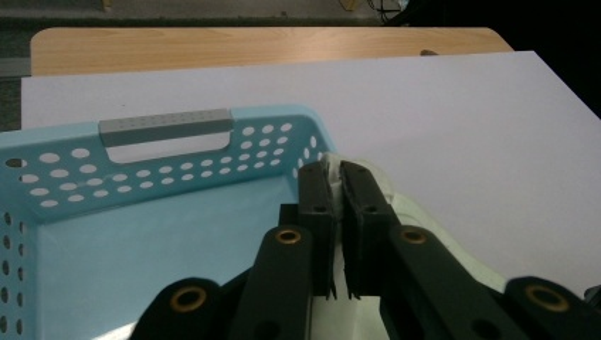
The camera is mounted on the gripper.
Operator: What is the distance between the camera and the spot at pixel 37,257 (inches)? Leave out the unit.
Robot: 8.0
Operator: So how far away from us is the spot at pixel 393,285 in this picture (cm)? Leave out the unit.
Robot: 7.1
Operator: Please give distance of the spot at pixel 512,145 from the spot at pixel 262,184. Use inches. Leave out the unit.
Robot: 14.3
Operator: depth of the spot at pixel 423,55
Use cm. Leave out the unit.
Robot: 48.1
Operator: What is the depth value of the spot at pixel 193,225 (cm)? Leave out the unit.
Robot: 24.7
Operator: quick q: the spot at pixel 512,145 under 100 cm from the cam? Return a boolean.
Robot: True
